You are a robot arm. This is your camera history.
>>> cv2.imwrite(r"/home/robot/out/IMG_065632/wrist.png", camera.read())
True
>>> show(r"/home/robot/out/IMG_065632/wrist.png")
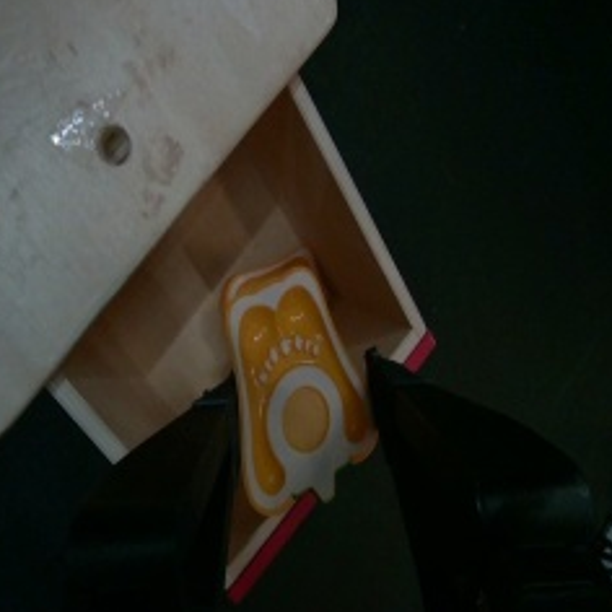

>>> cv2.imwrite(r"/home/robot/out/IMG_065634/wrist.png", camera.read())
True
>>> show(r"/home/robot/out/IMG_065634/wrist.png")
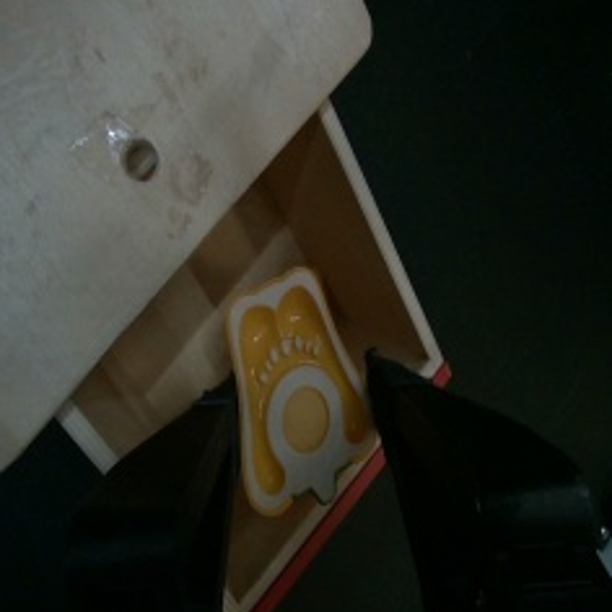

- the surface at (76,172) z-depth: 3.4in.
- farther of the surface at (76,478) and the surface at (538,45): The surface at (538,45).
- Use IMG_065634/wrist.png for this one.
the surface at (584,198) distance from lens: 10.0in.
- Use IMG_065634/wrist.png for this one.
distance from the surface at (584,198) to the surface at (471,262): 3.5in.
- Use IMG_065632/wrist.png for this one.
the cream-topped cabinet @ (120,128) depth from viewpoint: 3.9in.
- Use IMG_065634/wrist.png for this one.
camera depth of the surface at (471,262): 9.2in.
